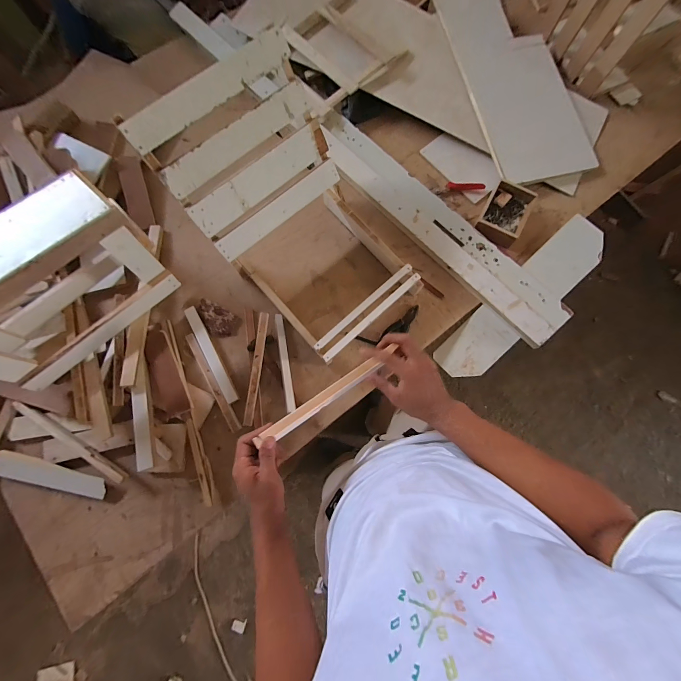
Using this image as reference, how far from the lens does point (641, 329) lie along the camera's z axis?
5.058ft

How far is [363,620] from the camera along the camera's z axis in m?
0.272

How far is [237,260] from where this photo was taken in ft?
2.279

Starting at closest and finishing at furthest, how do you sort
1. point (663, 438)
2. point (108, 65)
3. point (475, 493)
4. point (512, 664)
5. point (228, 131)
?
1. point (512, 664)
2. point (475, 493)
3. point (228, 131)
4. point (108, 65)
5. point (663, 438)

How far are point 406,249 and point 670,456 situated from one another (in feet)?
5.250

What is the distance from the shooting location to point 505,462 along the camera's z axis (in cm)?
40.3

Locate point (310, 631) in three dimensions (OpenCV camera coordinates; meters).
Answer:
(-0.039, 0.376, 0.382)

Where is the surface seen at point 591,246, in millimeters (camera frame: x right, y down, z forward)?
(598, -225, 707)

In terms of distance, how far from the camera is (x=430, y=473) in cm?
40.5

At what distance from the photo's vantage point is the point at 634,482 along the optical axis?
1.262 meters

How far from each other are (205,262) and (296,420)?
525 mm

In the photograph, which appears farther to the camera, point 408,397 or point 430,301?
point 430,301

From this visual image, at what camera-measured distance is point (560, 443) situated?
132.2 centimetres

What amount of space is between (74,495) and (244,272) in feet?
2.006

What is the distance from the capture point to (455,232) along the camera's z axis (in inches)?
29.26

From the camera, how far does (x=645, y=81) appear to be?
2.965ft

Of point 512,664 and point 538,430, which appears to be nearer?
point 512,664

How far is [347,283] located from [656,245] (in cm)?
189.0

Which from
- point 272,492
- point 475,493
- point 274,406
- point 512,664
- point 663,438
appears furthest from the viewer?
point 663,438

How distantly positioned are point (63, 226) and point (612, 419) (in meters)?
1.981

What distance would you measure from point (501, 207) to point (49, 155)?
43.01 inches

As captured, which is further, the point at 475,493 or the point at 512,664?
the point at 475,493

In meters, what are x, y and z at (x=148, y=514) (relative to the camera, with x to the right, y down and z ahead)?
(-0.412, 0.373, 0.634)
